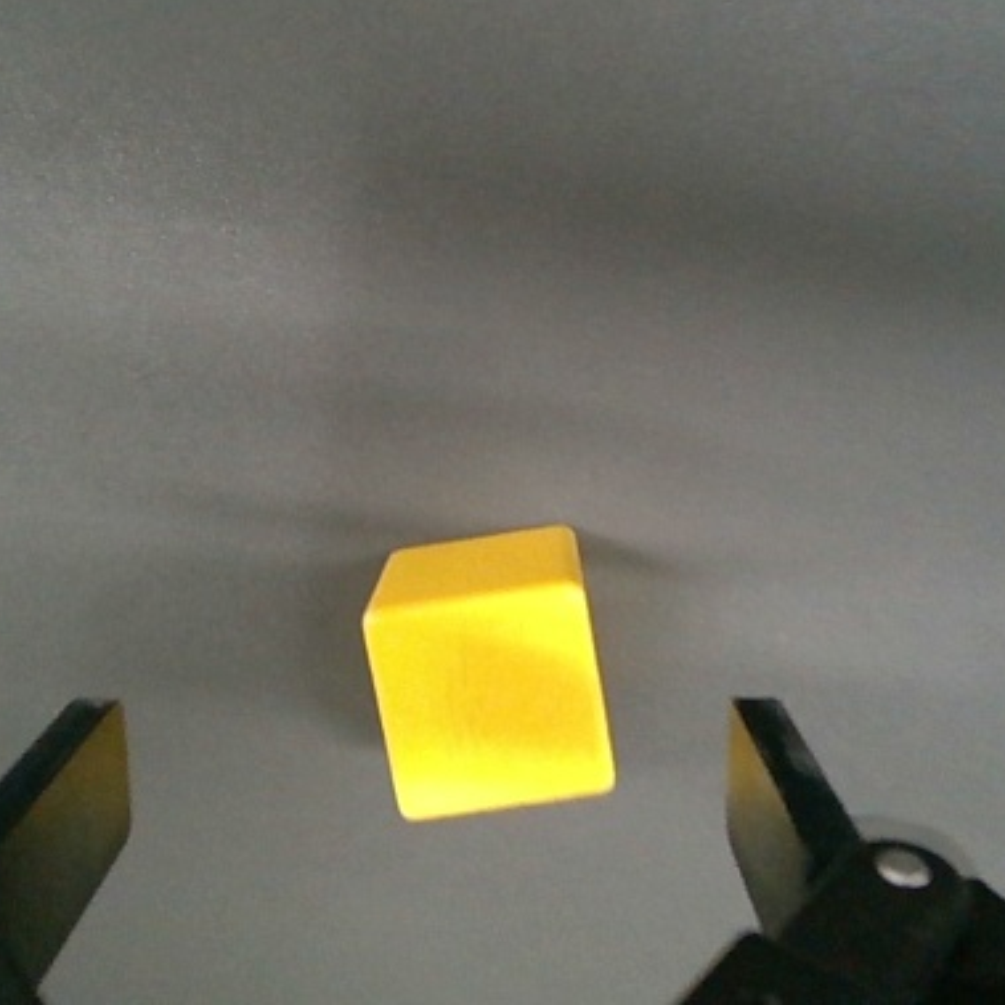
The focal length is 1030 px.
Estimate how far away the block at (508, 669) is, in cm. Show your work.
True span: about 4.9 cm
Edges: (374, 692), (599, 655)
Span in the image = sqrt((599 - 374)^2 + (692 - 655)^2) = 228 px
Distance = focal length * true span / span in the image = 1030 * 4.9 / 228 = 22.1 cm
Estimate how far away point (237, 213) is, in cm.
26.5
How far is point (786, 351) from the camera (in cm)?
26.4
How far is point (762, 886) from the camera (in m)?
0.129
